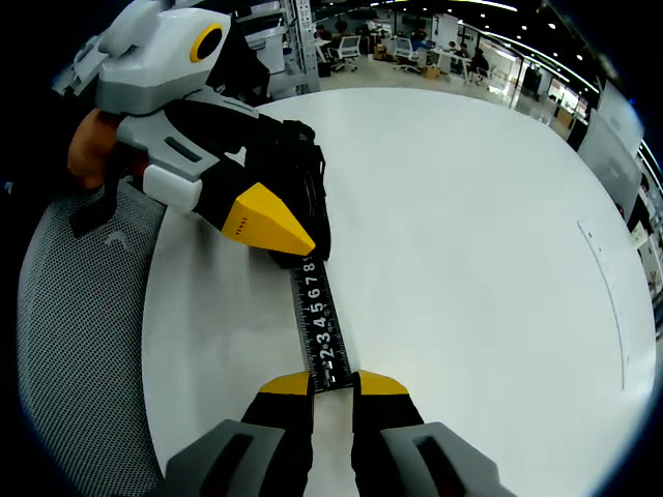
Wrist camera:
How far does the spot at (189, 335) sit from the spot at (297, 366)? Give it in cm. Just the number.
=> 9.6
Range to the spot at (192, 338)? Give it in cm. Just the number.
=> 14.3
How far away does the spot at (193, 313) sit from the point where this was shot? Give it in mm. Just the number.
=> 153
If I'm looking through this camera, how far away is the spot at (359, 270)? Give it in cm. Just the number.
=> 16.2
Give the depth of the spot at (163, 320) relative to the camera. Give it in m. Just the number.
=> 0.151
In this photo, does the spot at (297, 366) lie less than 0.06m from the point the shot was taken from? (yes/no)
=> no
